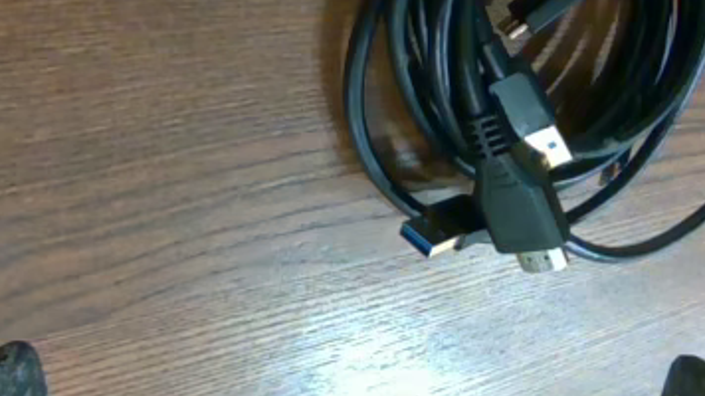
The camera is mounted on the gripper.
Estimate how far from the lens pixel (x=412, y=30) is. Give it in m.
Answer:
0.175 m
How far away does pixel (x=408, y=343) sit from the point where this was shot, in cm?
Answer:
22.0 cm
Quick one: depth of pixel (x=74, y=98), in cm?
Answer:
14.8 cm
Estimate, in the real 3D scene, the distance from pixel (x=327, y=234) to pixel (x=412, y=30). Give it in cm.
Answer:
6.4 cm
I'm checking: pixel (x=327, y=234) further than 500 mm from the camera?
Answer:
no
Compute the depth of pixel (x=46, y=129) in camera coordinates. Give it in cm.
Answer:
14.7 cm
